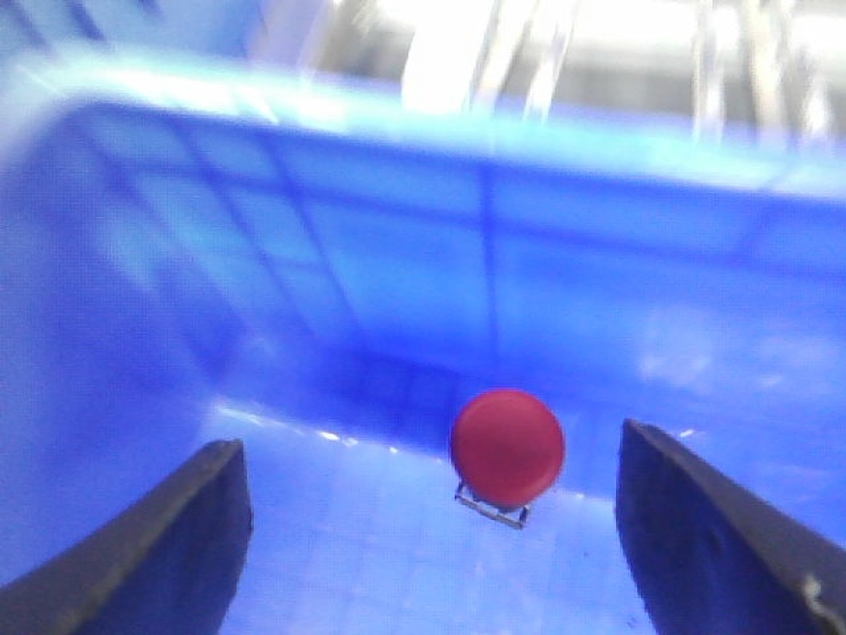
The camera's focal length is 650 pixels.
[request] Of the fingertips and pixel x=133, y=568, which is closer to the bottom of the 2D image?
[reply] pixel x=133, y=568
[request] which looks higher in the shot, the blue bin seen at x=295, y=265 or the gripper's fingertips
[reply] the blue bin seen at x=295, y=265
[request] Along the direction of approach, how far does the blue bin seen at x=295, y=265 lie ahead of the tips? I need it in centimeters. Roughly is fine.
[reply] 15
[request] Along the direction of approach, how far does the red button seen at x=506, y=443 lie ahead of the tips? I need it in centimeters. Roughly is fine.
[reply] 9
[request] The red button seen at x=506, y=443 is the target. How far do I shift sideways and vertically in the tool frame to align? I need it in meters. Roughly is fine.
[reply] right 0.03; down 0.05
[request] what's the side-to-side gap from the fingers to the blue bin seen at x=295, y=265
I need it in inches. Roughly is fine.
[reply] left 2
